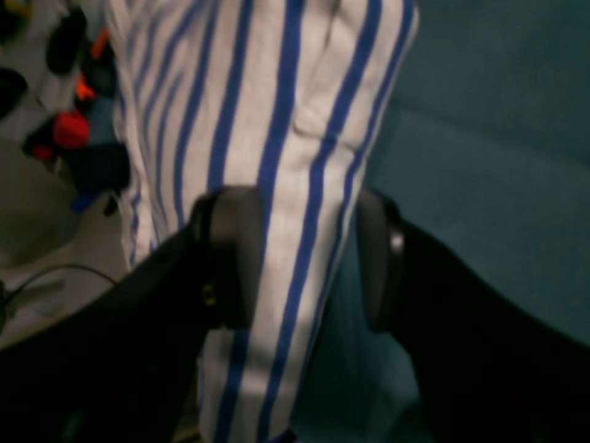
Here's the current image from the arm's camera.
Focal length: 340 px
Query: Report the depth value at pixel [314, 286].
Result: Approximately 12.9 centimeters.
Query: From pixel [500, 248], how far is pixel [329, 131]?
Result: Estimated: 7.5 centimeters.
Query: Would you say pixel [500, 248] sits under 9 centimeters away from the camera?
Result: No
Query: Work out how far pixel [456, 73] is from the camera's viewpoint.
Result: About 13.6 centimeters from the camera.
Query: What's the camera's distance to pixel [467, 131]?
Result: Its depth is about 13.1 centimeters.
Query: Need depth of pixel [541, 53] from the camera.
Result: Looks like 11.8 centimeters.
